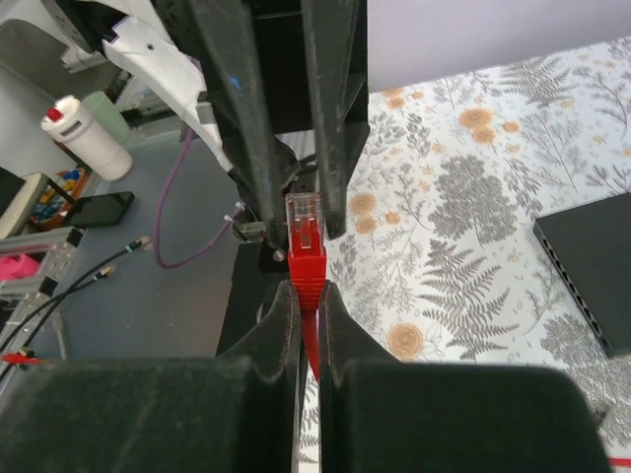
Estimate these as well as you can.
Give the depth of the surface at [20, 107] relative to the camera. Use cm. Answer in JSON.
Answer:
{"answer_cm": 207.8}
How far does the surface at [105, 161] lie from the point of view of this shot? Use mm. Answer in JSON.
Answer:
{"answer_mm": 800}
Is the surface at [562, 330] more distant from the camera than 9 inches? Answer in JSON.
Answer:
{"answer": true}
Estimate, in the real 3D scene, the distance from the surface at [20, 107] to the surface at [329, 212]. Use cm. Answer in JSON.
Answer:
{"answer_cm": 263.3}
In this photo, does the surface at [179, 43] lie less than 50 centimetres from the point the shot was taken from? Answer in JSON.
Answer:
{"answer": true}
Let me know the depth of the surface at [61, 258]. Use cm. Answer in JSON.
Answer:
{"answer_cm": 75.2}
